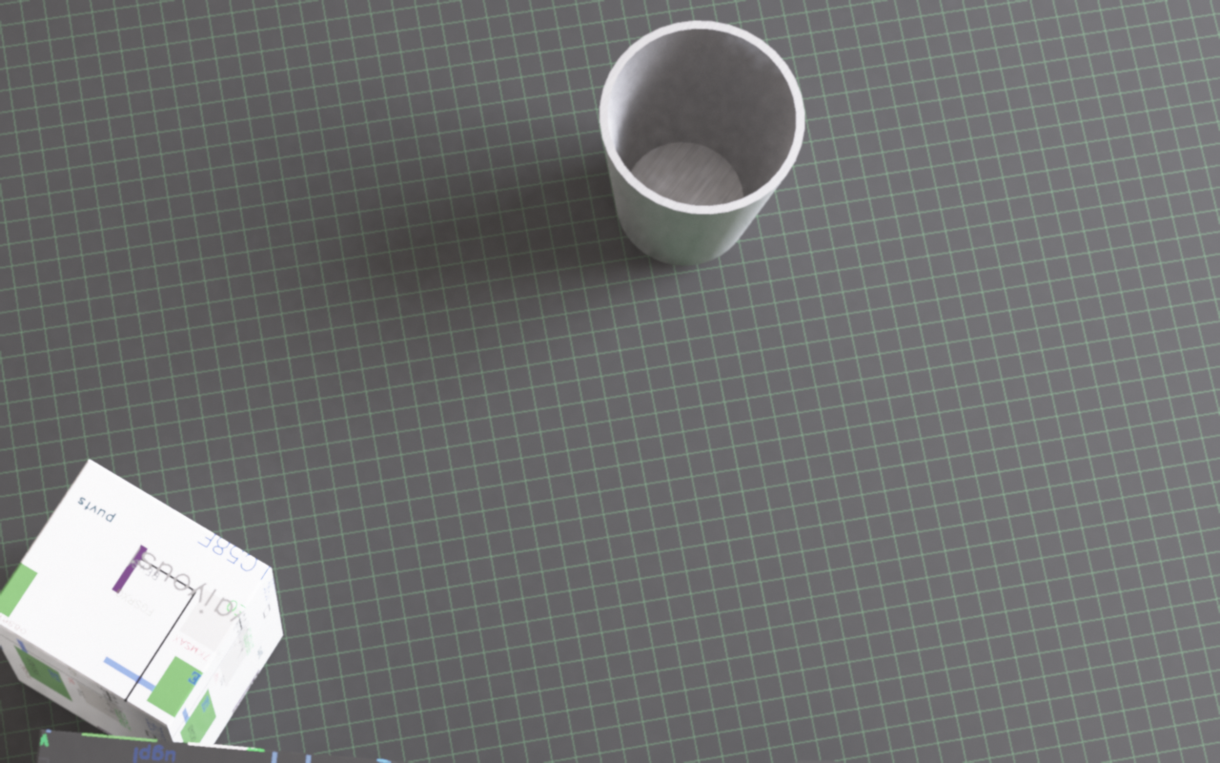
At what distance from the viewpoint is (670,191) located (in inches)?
54.95

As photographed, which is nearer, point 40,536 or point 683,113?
point 40,536

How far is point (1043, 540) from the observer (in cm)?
136.8

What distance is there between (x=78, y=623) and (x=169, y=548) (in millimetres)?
41

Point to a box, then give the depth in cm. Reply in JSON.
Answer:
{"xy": [137, 615], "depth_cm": 122.4}

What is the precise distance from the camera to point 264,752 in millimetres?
1165

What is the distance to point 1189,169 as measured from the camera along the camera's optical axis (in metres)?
1.415

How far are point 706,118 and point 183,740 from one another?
32.7cm

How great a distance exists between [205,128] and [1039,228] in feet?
1.110

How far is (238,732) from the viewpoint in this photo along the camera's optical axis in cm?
132.9

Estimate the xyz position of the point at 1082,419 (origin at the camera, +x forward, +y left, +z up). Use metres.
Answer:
(1.383, -0.188, -0.015)

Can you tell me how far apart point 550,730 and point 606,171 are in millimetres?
229

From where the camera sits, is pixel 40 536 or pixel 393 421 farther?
pixel 393 421

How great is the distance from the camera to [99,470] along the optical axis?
4.061 feet

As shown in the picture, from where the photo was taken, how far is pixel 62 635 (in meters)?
1.220

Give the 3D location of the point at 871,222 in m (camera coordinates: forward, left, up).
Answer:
(1.401, -0.105, 0.064)

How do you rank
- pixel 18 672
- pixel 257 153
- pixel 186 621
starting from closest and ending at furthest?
pixel 186 621, pixel 18 672, pixel 257 153

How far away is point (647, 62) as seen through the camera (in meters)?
1.327
